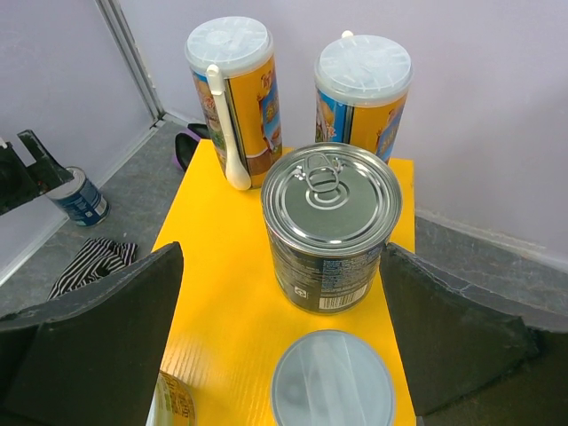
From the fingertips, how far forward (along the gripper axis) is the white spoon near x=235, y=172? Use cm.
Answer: Looks like 15.0 cm.
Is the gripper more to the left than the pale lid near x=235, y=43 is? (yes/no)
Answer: No.
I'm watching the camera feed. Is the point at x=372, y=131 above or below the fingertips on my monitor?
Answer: The point at x=372, y=131 appears above the fingertips in the image.
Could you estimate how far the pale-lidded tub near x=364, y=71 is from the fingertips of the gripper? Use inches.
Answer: Roughly 5.6 in.
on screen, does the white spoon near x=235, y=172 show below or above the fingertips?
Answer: In the frame, the white spoon near x=235, y=172 is above the fingertips.
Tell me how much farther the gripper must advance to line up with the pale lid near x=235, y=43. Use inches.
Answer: Approximately 6.8 in.
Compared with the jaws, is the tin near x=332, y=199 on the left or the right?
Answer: Right!
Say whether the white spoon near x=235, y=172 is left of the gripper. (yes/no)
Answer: Yes.
